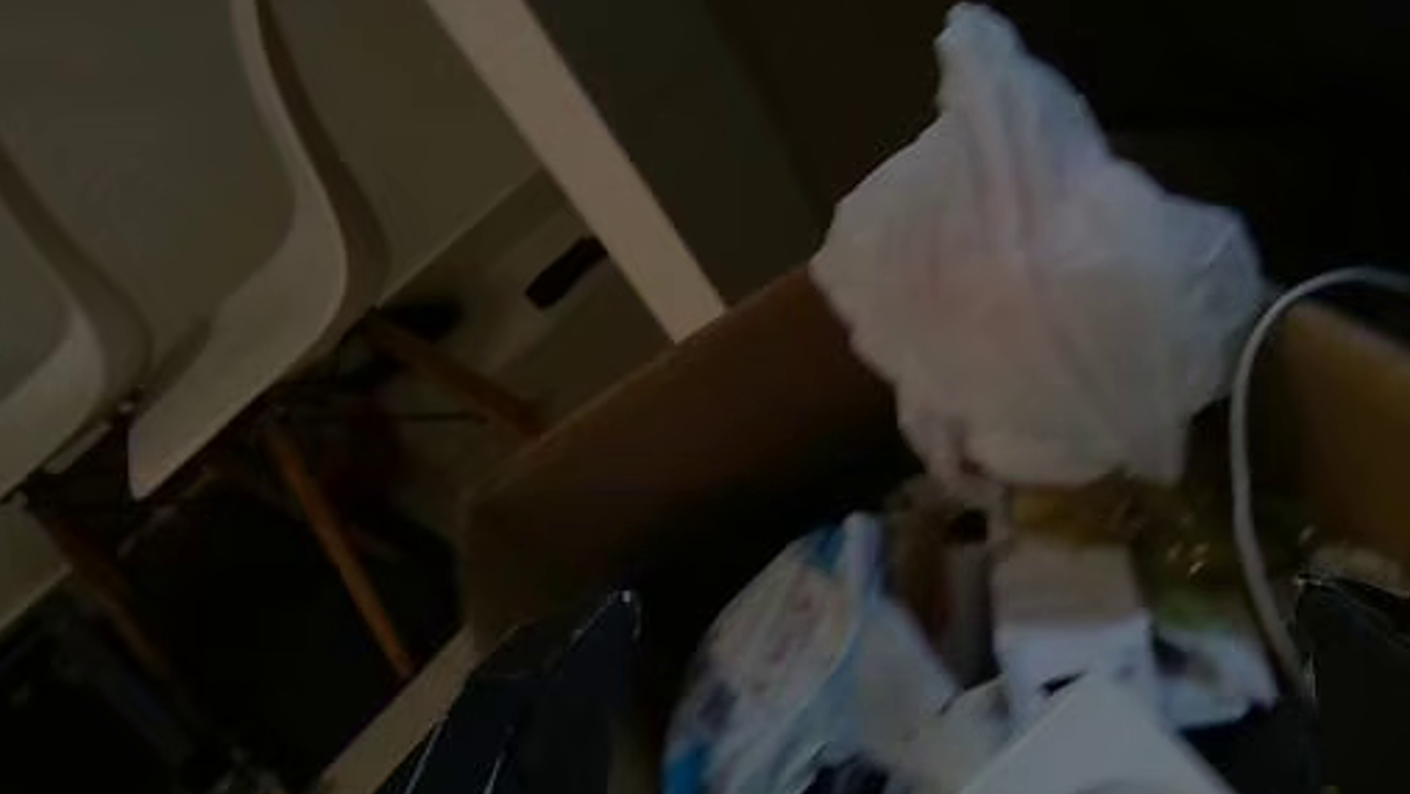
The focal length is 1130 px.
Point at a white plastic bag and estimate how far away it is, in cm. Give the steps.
Pixel: (1051, 307)
Edges: (879, 171), (1186, 429)
Size in pixels = √((1186 − 879)² + (429 − 171)²) = 401 px
True size ≈ 11.7 cm
Distance from the camera = focal length × true size ÷ size in pixels = 1130 × 11.7 ÷ 401 = 33.0 cm
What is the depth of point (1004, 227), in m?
0.31
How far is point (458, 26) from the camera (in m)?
0.77
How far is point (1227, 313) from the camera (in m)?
0.31
